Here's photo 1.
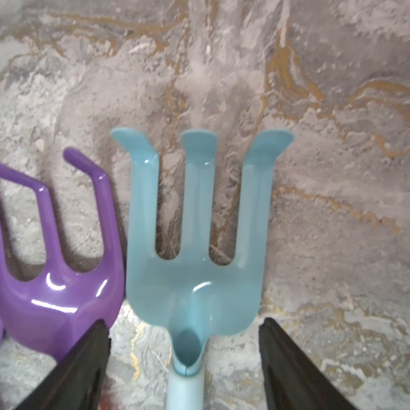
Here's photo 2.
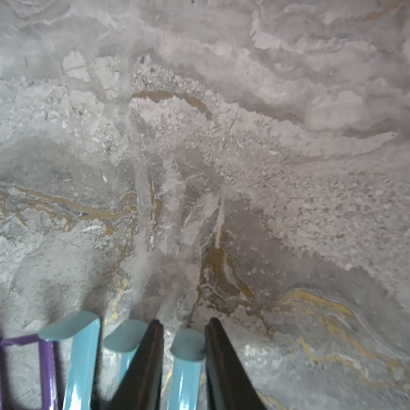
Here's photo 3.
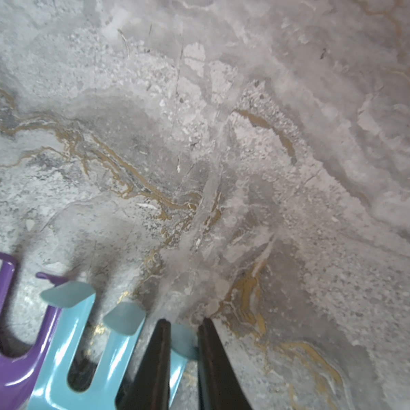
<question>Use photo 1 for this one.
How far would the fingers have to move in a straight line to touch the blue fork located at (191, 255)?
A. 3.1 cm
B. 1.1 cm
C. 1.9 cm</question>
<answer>A.</answer>
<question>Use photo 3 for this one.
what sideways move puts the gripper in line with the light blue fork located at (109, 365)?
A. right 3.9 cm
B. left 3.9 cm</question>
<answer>B.</answer>
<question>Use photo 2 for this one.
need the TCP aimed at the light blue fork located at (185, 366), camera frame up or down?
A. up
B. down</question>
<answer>B.</answer>
